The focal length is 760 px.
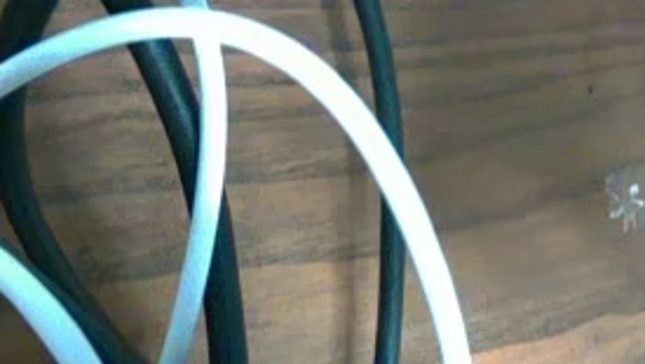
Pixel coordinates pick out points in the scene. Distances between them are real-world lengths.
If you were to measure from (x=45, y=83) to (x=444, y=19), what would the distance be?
93mm

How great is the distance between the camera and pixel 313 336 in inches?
5.63

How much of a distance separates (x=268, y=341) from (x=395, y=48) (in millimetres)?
69

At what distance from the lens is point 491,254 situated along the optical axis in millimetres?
176

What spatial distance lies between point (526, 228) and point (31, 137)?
11.6 cm

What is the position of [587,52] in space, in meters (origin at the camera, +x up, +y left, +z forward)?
(0.032, -0.066, 0.208)

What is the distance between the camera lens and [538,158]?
190 mm

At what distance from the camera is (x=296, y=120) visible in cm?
14.9

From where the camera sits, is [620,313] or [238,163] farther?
[620,313]

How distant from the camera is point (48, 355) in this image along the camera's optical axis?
112mm

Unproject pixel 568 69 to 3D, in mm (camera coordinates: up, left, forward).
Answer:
(27, -60, 202)

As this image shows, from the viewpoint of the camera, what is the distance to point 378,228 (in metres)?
0.157

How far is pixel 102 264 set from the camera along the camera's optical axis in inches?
4.75

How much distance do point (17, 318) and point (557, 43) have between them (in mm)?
148

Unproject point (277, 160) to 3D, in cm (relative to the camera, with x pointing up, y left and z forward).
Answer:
(0.4, 0.9, 14.5)

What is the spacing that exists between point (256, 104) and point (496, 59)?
0.068 metres

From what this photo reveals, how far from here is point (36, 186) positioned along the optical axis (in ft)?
0.381

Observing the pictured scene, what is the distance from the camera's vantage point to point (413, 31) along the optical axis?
172 millimetres

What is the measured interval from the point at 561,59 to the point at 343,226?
0.273 ft
